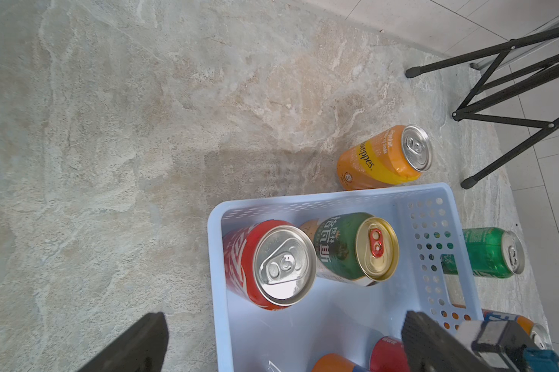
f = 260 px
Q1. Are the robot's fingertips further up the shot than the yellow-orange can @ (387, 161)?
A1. nope

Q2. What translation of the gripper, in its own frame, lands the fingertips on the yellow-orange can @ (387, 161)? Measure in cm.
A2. right by 11.5 cm, down by 3.1 cm and forward by 20.5 cm

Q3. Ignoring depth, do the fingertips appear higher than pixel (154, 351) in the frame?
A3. yep

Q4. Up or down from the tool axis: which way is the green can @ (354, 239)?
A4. down

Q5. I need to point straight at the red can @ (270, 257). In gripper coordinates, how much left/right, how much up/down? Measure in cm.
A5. left by 1.2 cm and down by 4.4 cm

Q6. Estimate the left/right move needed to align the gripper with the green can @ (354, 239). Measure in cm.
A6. right by 5.9 cm

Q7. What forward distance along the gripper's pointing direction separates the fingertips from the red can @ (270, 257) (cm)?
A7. 7.7 cm

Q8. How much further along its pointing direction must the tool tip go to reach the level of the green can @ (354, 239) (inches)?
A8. 4.5 in

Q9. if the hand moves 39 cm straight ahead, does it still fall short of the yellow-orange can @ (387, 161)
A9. nope

